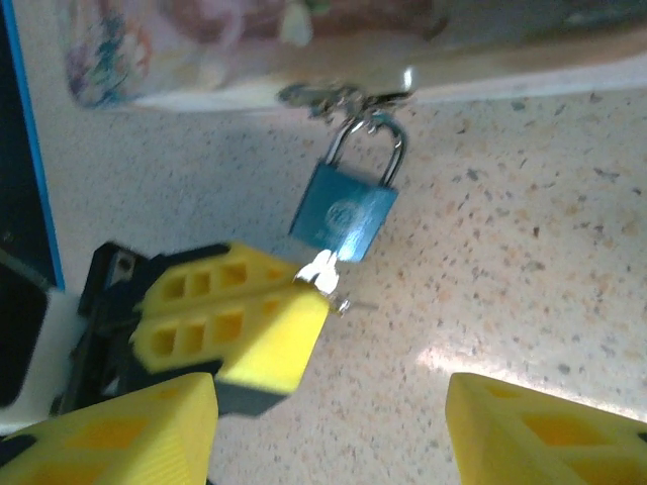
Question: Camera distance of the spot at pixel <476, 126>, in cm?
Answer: The estimated depth of the spot at pixel <476, 126> from the camera is 13.9 cm.

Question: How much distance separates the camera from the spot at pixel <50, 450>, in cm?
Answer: The distance between the lens and the spot at pixel <50, 450> is 6.1 cm.

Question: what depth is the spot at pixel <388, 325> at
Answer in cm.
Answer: The distance between the lens and the spot at pixel <388, 325> is 18.1 cm.

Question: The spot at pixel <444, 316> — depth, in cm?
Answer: The spot at pixel <444, 316> sits 16.1 cm from the camera.

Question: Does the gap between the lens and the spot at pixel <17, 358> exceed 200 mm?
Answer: no

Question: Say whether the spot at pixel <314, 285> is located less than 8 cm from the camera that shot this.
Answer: no

